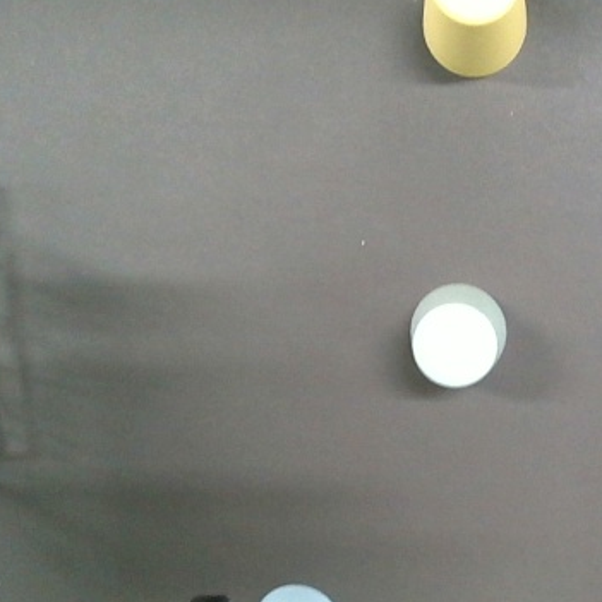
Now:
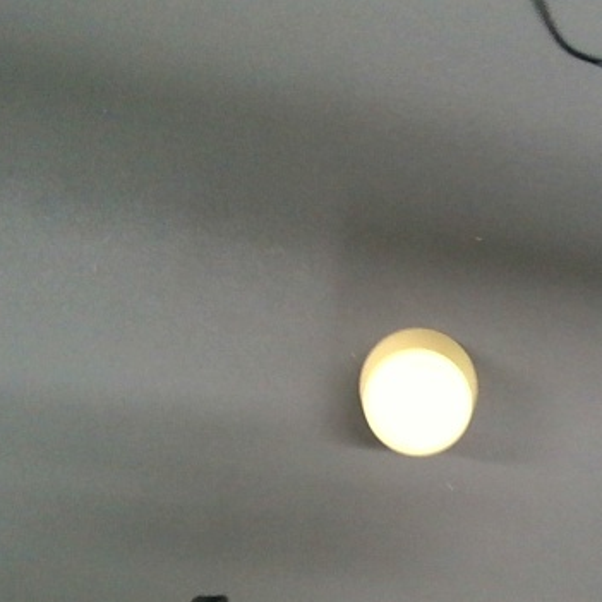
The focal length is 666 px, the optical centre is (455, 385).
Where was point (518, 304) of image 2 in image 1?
out of view
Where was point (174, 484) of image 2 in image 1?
[272, 136]
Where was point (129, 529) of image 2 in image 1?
[239, 181]
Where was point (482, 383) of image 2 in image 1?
[532, 11]
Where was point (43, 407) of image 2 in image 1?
[156, 79]
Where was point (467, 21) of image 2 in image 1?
out of view
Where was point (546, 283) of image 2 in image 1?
out of view
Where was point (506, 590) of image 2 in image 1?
[571, 208]
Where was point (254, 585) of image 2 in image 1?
[349, 222]
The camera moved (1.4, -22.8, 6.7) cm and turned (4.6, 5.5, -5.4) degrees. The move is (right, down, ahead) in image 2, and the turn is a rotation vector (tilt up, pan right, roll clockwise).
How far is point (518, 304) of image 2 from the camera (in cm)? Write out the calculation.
Match in image 1: out of view, so can't triangulate
Estimated depth ≈ 43.7 cm
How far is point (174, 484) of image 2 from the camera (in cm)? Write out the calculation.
Match in image 1: (272, 136)
Lens distortion: small
Without the rotation = (272, 136) rotated by (-4.6, -5.5, 5.4) degrees = (230, 170)
Parallax in y = 170 − 484 = -314 px
Pixels from centre = 170 − 385 = -215 px
Depth = (focal length × move down − pixels from centre × move ahead) ÷ parallax = (666 × (-22.8) − (-215) × 6.7) ÷ (-314) = (-15184.8 − (-1440.5)) ÷ (-314) = -13744.3 ÷ (-314) = 43.8 cm
